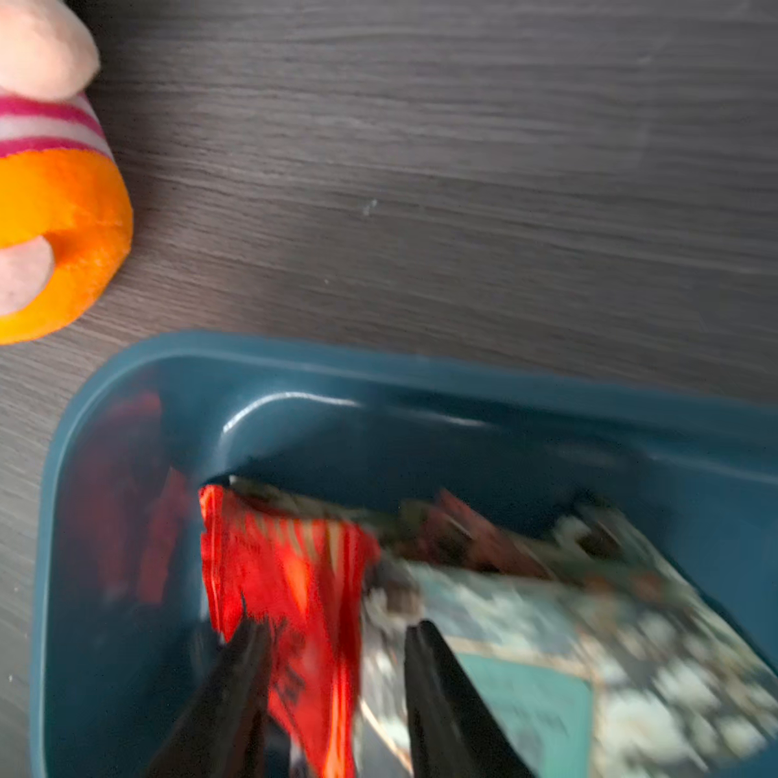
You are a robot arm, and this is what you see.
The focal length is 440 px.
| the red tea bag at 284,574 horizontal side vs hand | left |
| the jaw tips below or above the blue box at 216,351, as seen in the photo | below |
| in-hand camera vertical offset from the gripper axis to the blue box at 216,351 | 0.050 m up |
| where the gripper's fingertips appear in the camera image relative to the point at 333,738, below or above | above |
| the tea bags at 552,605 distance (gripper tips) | 0.051 m |
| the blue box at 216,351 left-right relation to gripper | left |
